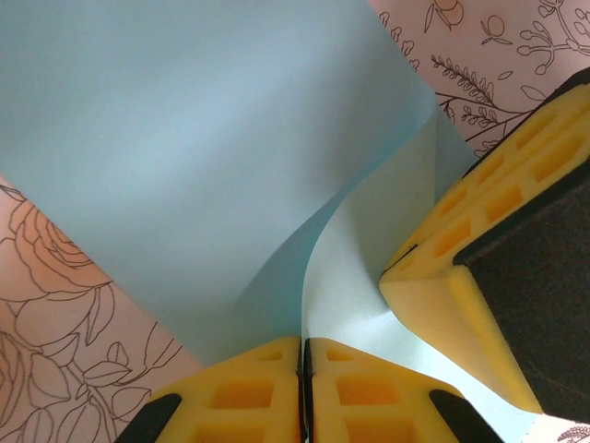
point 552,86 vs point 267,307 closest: point 267,307
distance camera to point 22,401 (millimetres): 77
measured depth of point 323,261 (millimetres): 96
